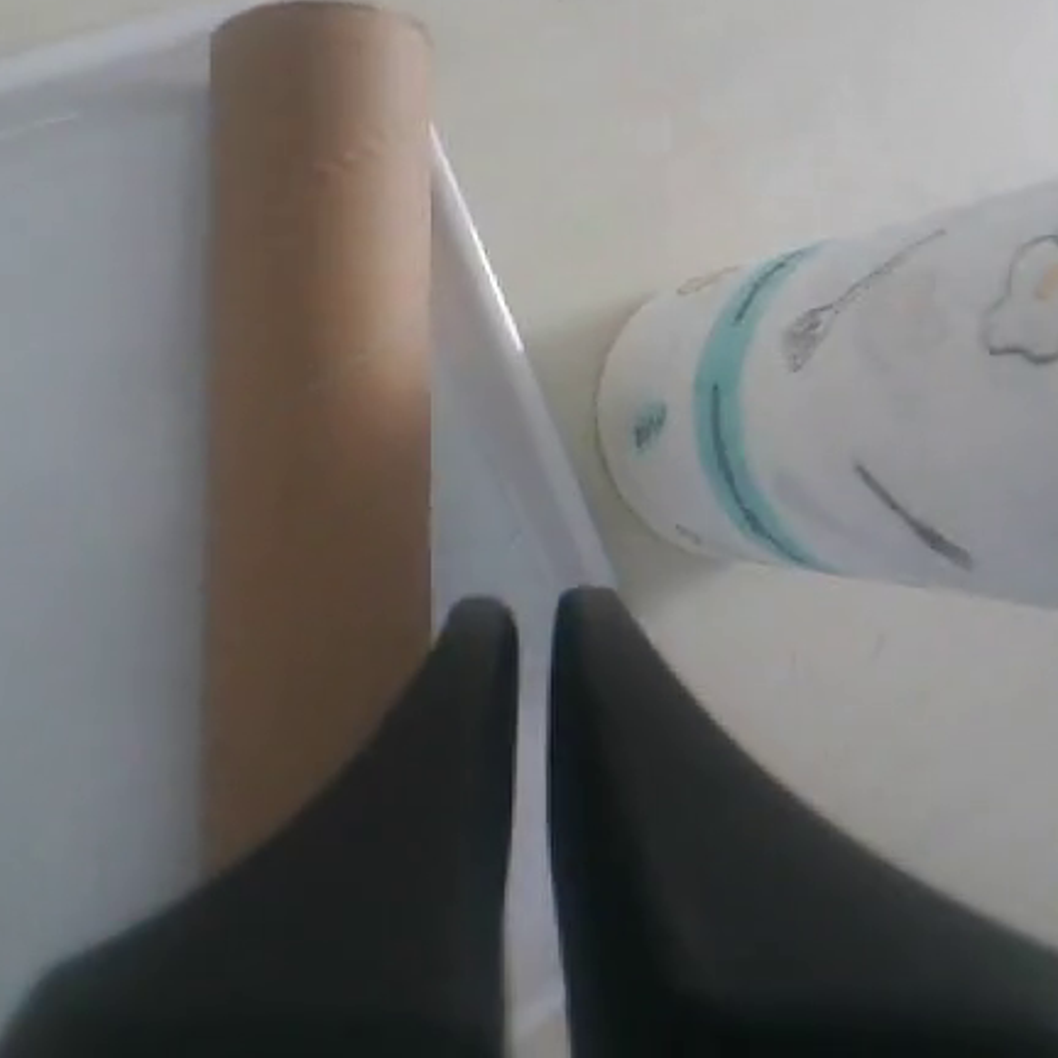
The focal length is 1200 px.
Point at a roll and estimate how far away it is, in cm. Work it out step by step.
Location: (319, 280)
Endpoints: (209, 435), (430, 437)
Apparent size = √((430 − 209)² + (437 − 435)²) = 221 px
Real size ≈ 4.7 cm
Distance = focal length × real size ÷ apparent size = 1200 × 4.7 ÷ 221 = 25.5 cm
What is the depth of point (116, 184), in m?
0.282
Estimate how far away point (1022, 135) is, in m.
0.389
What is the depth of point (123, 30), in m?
0.282
